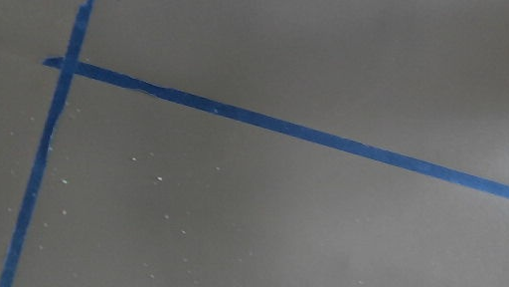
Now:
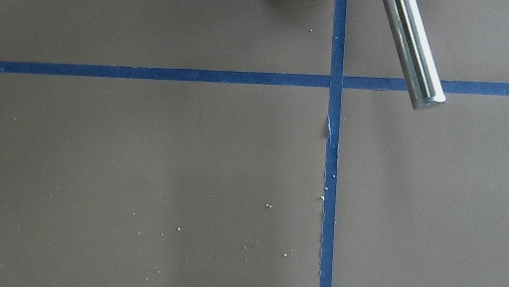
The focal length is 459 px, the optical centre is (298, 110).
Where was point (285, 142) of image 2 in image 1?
[500, 256]
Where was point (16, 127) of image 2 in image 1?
[216, 177]
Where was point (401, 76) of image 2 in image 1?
out of view
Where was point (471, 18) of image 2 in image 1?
out of view
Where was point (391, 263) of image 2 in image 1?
out of view
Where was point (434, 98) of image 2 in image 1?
out of view
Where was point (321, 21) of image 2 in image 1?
out of view
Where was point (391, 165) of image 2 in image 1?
out of view
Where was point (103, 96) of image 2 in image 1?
[323, 167]
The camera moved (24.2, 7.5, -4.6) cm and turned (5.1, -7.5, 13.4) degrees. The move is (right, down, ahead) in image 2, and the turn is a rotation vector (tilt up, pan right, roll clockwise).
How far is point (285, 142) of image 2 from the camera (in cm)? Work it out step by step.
Match in image 1: (500, 256)
Lens distortion: small
Corrected for the turn = (500, 256) rotated by (-5.1, 7.5, -13.4) degrees = (621, 251)
Shift in x = 621 - 285 = 336 px
Pixels from centre = 621 - 298 = 323 px
Depth = (focal length × move right - pixels from centre × move ahead) / shift = (459 × 24.2 - 323 × (-4.6)) / 336 = (11107.8 - (-1485.8)) / 336 = 12593.6 / 336 = 37.5 cm
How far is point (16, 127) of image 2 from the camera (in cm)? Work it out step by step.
Match in image 1: (216, 177)
Lens distortion: small
Corrected for the turn = (216, 177) rotated by (-5.1, 7.5, -13.4) degrees = (298, 228)
Shift in x = 298 - 16 = 282 px
Pixels from centre = 298 - 298 = 0 px
Depth = (focal length × move right - pixels from centre × move ahead) / shift = (459 × 24.2 - 0 × (-4.6)) / 282 = (11107.8 - 0) / 282 = 11107.8 / 282 = 39.4 cm
